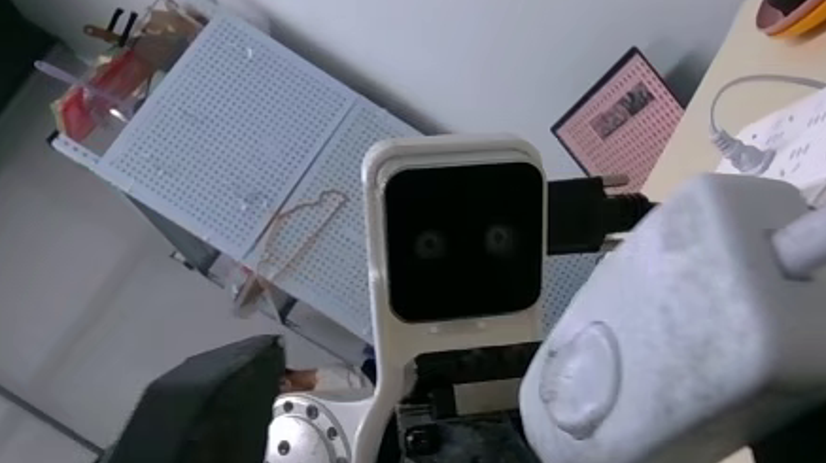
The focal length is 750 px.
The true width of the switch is 1.0in.
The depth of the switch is 2.8in.
